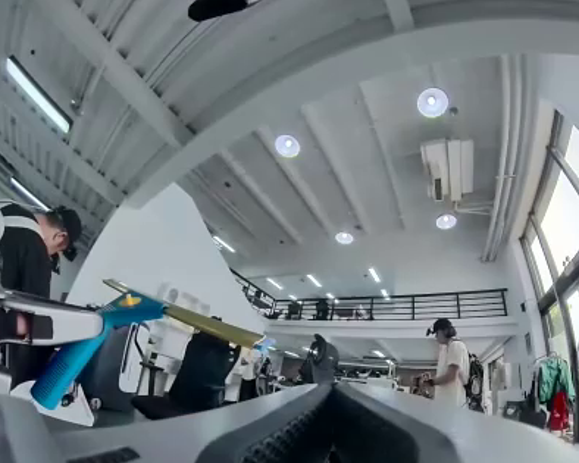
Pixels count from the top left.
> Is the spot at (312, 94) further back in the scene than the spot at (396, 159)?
no
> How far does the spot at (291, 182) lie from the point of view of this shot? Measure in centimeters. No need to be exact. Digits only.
666
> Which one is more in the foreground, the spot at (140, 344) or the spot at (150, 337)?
spot at (140, 344)
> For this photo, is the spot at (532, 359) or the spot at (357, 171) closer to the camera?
spot at (532, 359)
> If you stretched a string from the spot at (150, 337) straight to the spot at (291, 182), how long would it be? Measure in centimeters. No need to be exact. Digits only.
519
